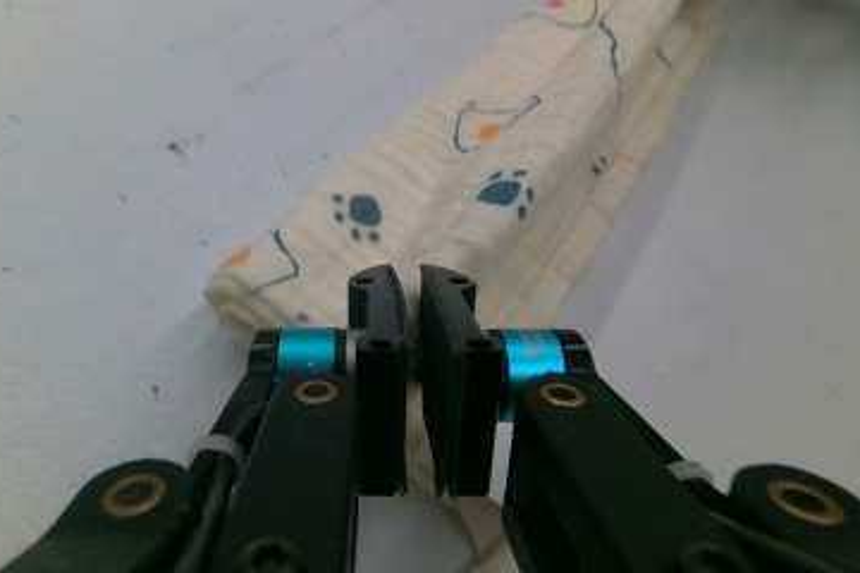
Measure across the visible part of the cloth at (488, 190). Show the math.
Physical size ≈ 7.6 cm
Opposite edges: (418, 105), (568, 287)
Apparent size = √((568 − 418)² + (287 − 105)²) = 236 px
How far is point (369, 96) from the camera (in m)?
0.20
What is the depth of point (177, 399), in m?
0.13
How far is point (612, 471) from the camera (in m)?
0.06
